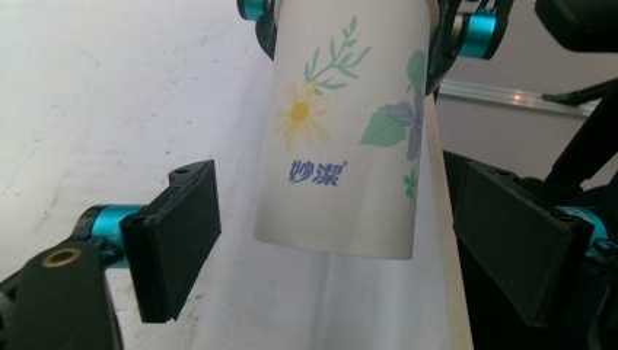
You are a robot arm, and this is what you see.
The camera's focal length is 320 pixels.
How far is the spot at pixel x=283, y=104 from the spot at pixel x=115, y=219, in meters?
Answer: Approximately 0.059 m.
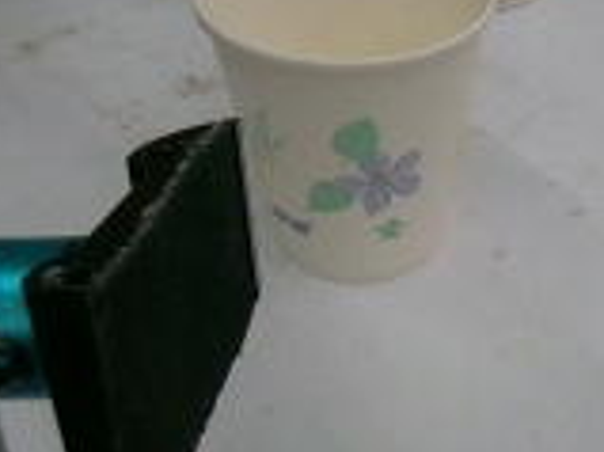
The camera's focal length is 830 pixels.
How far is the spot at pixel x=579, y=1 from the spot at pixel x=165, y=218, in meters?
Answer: Approximately 0.302 m.
